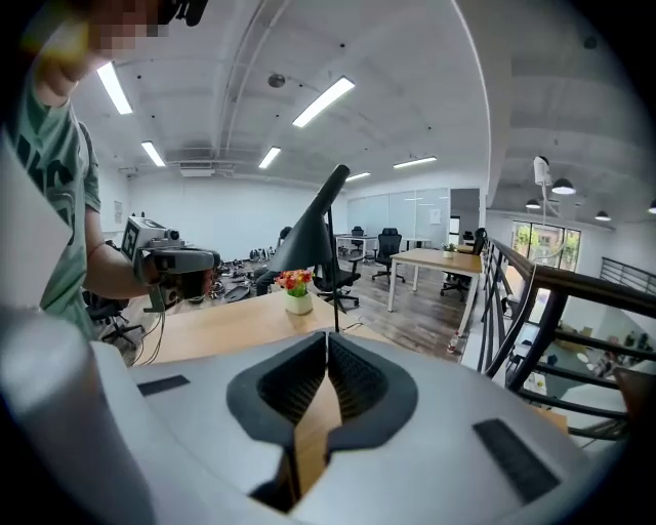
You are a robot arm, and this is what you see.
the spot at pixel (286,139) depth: 12.2 feet
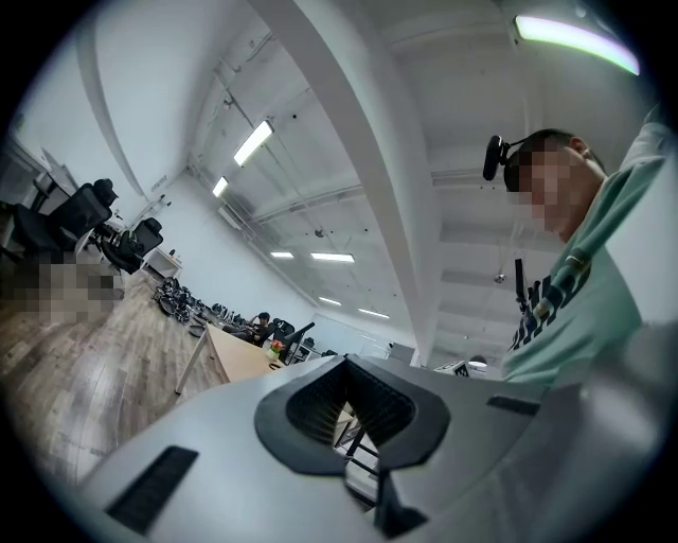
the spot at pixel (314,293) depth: 25.4 feet
